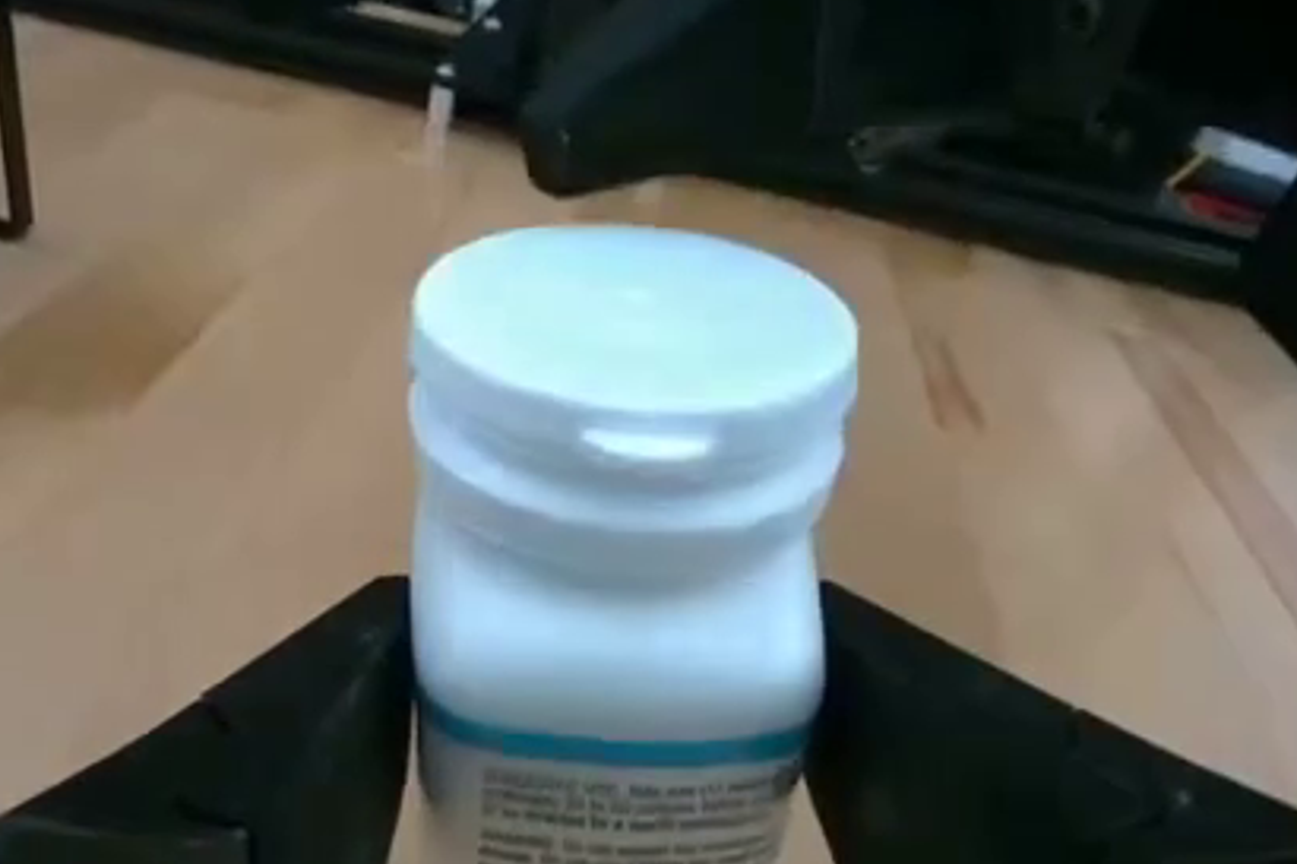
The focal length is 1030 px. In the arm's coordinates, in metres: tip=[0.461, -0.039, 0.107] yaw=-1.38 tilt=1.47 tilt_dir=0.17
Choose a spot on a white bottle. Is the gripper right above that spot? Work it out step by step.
White bottle: at (621, 571)
Going straight down, the gripper lands at: (606, 631)
Error right in the image ≈ -0.006 m
Error up in the image ≈ -0.022 m, ignoring height (the point only appears above the landing spot because of the viewpoint)
Image right, in the arm's axes = (cos(yaw), sin(yaw)) = (cos(-1.38), sin(-1.38)) = (0.190, -0.982)
Image up, in the arm's axes = (-sin(yaw), cos(yaw)) = (0.982, 0.190)
Move = error right · image right + error up · image up = -0.006 · (0.190, -0.982) + (-0.022) · (0.982, 0.190) = (-0.023, 0.002) m
Target = tip + move = (0.461, -0.039) + (-0.023, 0.002) = (0.438, -0.037) m
Length of the move = √((-0.023)² + 0.002²) = 0.023 m
Lined up (within 0.02 m)? 0.023 ≥ 0.02, so no
